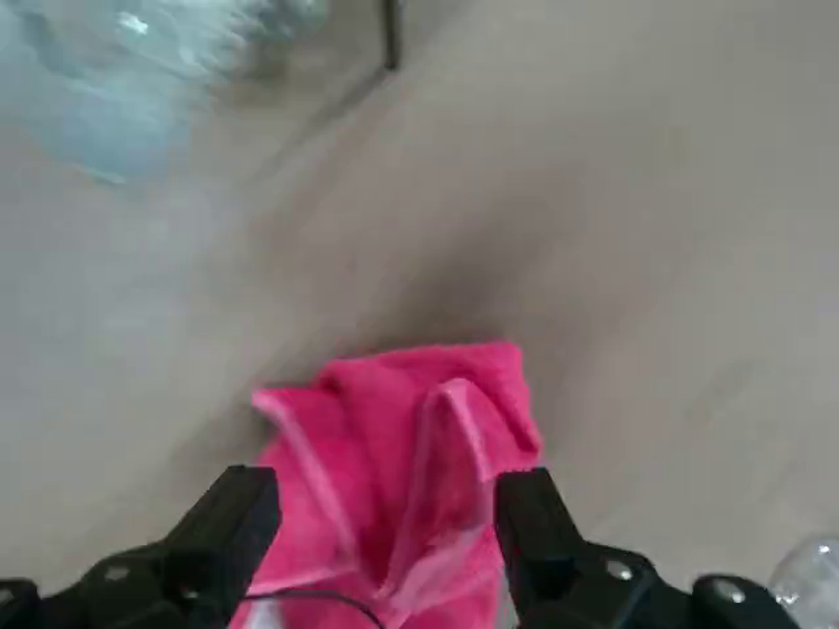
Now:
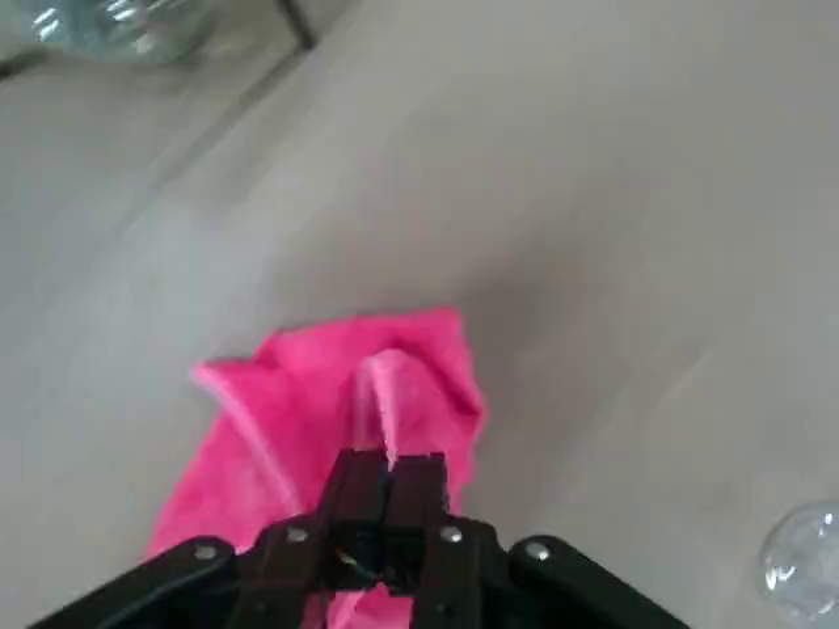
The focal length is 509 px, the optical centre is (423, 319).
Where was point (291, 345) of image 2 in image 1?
[356, 372]
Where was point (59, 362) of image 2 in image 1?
[111, 378]
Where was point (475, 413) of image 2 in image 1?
[534, 449]
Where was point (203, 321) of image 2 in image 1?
[265, 342]
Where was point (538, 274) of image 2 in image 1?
[594, 310]
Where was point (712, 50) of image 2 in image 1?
[770, 104]
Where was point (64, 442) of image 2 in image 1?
[110, 461]
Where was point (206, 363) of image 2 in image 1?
[264, 385]
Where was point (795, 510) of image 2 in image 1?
[802, 542]
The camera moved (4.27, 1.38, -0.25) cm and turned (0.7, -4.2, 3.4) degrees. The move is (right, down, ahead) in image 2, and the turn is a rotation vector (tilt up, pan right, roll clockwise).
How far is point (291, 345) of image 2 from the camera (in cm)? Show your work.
Same point in image 1: (356, 372)
Lens distortion: small
Corrected for the turn = (356, 372) rotated by (-0.7, 4.2, -3.4) degrees = (397, 381)
Shift in x = 397 - 291 = 106 px
Pixels from centre = 397 - 423 = -26 px
Depth = (focal length * move right - pixels from centre * move ahead) / shift = (509 * 4.27 - (-26) * (-0.25)) / 106 = (2173.43 - 6.5) / 106 = 2166.93 / 106 = 20.4 cm
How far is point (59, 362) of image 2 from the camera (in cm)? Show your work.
Same point in image 1: (111, 378)
Lens distortion: small
Corrected for the turn = (111, 378) rotated by (-0.7, 4.2, -3.4) degrees = (164, 398)
Shift in x = 164 - 59 = 105 px
Pixels from centre = 164 - 423 = -259 px
Depth = (focal length * move right - pixels from centre * move ahead) / shift = (509 * 4.27 - (-259) * (-0.25)) / 105 = (2173.43 - 64.75) / 105 = 2108.68 / 105 = 20.1 cm
